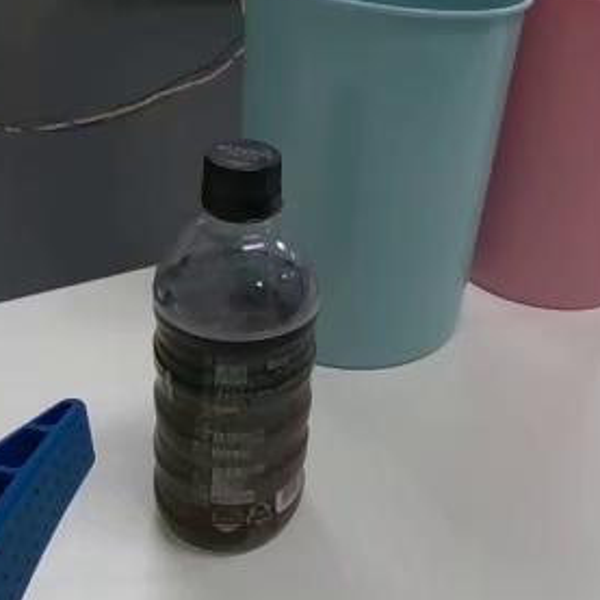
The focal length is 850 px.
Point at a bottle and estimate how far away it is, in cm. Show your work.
Location: (235, 349)
Endpoints: (154, 346), (312, 346)
Size in the image = 312 - 154 = 158 px
Real size ≈ 6.3 cm
Depth = focal length · real size / size in the image = 850 · 6.3 / 158 = 33.9 cm
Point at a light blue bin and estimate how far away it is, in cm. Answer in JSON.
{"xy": [386, 102], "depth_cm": 43.0}
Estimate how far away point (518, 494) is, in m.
0.430
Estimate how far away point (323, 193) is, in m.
0.455
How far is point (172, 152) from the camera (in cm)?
265.2
